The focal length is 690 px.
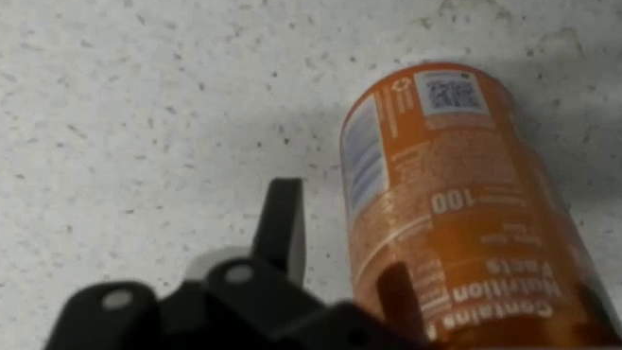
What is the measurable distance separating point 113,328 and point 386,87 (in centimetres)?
10.9

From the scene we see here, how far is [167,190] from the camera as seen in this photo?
220 mm

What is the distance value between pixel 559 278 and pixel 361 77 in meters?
0.086

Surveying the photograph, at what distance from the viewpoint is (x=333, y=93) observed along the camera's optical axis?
0.199 metres

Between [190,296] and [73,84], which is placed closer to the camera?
[190,296]

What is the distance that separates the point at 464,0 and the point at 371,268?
79mm

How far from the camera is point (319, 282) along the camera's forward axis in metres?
0.250

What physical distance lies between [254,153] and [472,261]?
0.094m

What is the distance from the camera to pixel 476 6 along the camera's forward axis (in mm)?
182

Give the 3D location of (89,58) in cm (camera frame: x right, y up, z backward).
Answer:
(-5.9, 3.2, -18.9)

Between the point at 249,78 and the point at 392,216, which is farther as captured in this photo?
the point at 249,78

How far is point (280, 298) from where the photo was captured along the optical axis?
0.111m

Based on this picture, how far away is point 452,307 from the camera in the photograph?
129 millimetres

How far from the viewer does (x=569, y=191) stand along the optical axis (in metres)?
0.227

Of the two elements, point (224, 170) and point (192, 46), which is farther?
point (224, 170)

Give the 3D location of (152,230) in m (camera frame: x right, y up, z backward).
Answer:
(-0.051, -0.018, -0.231)

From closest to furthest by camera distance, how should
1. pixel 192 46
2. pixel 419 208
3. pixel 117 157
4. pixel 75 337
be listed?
pixel 75 337
pixel 419 208
pixel 192 46
pixel 117 157

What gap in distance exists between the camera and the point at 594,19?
0.186 meters

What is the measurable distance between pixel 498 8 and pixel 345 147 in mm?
57

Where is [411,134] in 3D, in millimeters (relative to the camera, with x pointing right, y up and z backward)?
(25, 10, -169)

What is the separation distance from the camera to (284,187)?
0.150 meters

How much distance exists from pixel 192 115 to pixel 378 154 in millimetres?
60

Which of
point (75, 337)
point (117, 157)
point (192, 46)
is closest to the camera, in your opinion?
point (75, 337)
